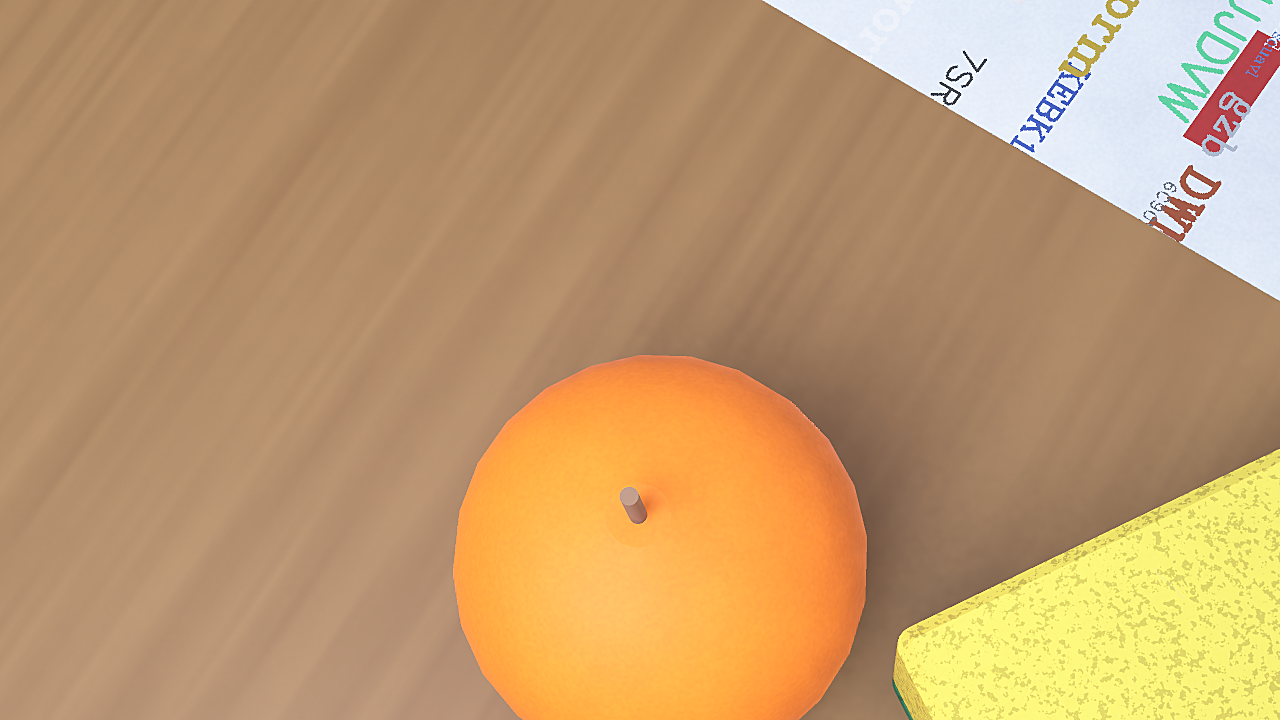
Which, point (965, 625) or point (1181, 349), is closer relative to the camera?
point (965, 625)

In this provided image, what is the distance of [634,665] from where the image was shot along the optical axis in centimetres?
23.3

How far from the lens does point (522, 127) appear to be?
1.051ft

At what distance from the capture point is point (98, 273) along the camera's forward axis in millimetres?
321

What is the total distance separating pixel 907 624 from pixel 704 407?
0.209 ft

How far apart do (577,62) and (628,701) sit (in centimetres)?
13.5

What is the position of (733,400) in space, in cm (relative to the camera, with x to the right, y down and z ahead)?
(1.3, 0.6, 24.6)

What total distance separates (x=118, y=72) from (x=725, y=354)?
13.2 cm

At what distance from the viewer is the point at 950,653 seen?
243 mm

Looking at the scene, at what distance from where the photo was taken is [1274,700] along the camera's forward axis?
236 millimetres

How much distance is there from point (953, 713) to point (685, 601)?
42mm

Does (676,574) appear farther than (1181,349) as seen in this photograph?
No

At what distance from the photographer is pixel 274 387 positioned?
309mm

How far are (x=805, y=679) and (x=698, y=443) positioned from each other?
3.7 cm

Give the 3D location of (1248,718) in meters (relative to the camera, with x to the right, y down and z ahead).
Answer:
(0.083, 0.049, 0.236)

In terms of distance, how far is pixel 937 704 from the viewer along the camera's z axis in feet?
0.79

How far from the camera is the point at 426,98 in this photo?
12.79 inches

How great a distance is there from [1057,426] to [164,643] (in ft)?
0.51

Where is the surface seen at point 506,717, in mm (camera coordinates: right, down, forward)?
(-22, 59, 285)

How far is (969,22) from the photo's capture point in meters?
0.32

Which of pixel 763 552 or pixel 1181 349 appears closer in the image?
pixel 763 552
